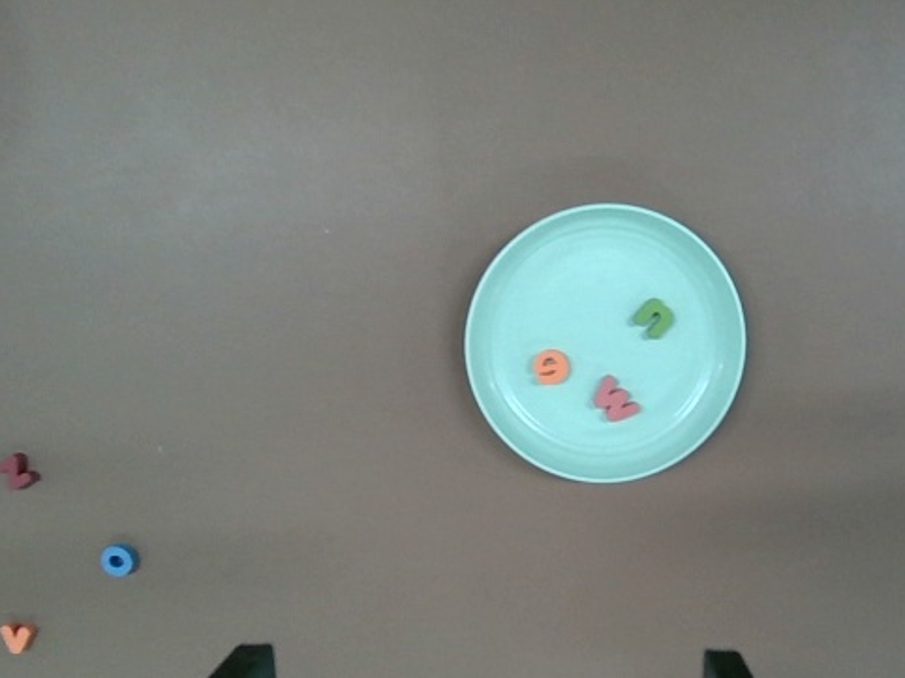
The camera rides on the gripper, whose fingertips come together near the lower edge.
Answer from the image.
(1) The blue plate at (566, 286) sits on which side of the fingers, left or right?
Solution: right
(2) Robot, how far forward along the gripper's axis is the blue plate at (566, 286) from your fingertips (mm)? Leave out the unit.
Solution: 378
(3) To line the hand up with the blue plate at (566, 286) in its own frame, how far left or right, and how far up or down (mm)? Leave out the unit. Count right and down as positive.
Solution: 31, -100
